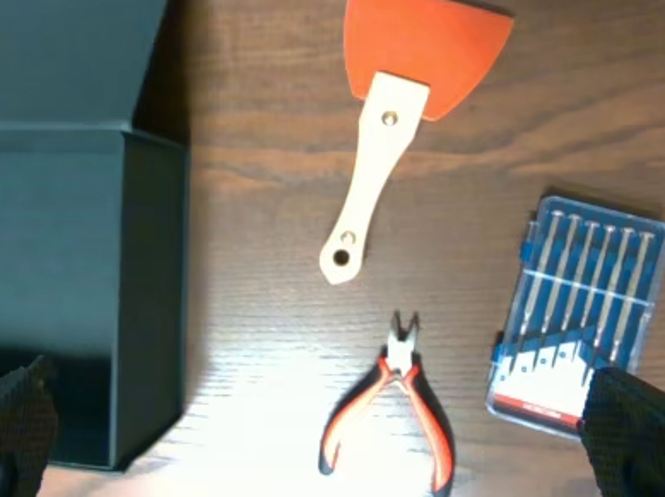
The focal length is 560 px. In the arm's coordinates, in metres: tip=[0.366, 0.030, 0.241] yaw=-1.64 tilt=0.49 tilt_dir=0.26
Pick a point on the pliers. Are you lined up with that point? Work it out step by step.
Pliers: pixel (395, 368)
Where the gripper would land: (383, 281)
Error right in the picture ≈ 0.008 m
Error up in the picture ≈ -0.053 m
Picture right, in the arm's axes = (cos(yaw), sin(yaw)) = (cos(-1.64), sin(-1.64)) = (-0.069, -0.998)
Picture up, in the arm's axes = (-sin(yaw), cos(yaw)) = (0.998, -0.069)
Move = error right × picture right + error up × picture up = 0.008 × (-0.069, -0.998) + (-0.053) × (0.998, -0.069) = (-0.053, -0.004) m
Goal = tip + move = (0.366, 0.030) + (-0.053, -0.004) = (0.313, 0.026) m
Distance to move = √((-0.053)² + (-0.004)²) = 0.053 m
Lined up (within 0.02 m)? 0.053 ≥ 0.02, so no
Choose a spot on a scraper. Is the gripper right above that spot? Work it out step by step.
Scraper: pixel (426, 41)
Where the gripper would land: (383, 281)
Error right in the picture ≈ 0.025 m
Error up in the picture ≈ 0.145 m
Picture right, in the arm's axes = (cos(yaw), sin(yaw)) = (cos(-1.64), sin(-1.64)) = (-0.069, -0.998)
Picture up, in the arm's axes = (-sin(yaw), cos(yaw)) = (0.998, -0.069)
Move = error right × picture right + error up × picture up = 0.025 × (-0.069, -0.998) + 0.145 × (0.998, -0.069) = (0.143, -0.035) m
Goal = tip + move = (0.366, 0.030) + (0.143, -0.035) = (0.509, -0.005) m
Distance to move = √(0.143² + (-0.035)²) = 0.147 m
Lined up (within 0.02 m)? 0.147 ≥ 0.02, so no
